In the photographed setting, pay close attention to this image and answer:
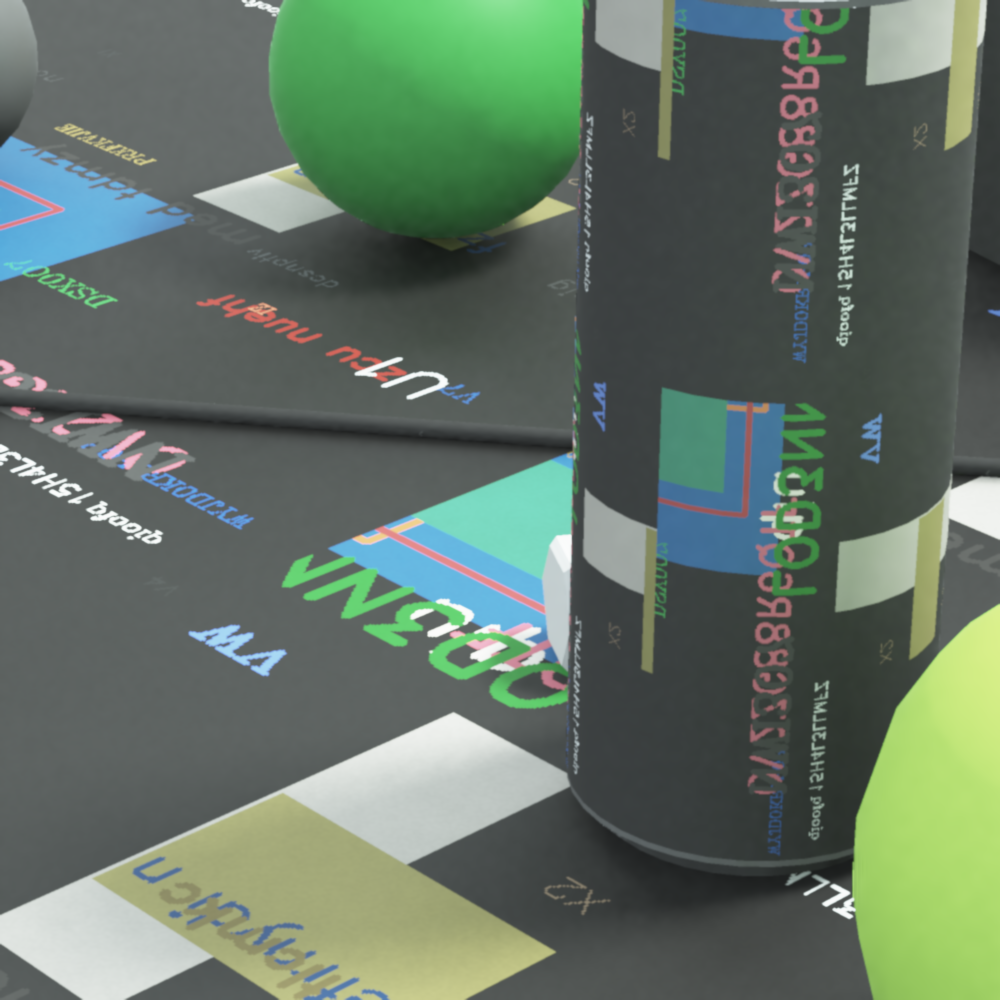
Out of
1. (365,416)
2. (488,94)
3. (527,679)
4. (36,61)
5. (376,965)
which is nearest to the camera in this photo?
(376,965)

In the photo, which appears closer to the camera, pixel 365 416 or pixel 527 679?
pixel 527 679

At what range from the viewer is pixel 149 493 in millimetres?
615

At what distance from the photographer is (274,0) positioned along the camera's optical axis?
0.862m

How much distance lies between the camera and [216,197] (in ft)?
2.436

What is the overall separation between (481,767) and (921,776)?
0.127 m

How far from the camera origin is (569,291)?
0.699 meters

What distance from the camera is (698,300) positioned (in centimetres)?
46.5

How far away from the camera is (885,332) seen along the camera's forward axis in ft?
1.537

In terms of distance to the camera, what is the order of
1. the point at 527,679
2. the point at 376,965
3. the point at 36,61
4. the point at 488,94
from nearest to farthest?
the point at 376,965, the point at 527,679, the point at 488,94, the point at 36,61

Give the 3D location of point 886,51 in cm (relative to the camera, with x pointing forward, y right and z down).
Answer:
(45.0, 4.9, -5.7)

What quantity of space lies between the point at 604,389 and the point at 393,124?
21.3 centimetres

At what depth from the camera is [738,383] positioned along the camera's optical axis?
0.468m

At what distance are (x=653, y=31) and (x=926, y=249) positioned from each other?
47 mm

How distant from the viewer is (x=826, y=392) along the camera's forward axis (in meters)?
0.469

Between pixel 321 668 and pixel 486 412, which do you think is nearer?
pixel 321 668

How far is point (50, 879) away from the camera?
1.648 feet

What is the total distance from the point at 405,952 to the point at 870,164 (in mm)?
124

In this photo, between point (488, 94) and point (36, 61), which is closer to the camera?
point (488, 94)

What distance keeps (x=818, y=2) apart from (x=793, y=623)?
0.287 ft

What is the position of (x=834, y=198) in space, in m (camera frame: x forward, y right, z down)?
(0.457, 0.043, -0.039)

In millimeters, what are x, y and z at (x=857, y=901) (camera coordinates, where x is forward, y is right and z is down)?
(432, 43, 49)

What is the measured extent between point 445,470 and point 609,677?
132 mm
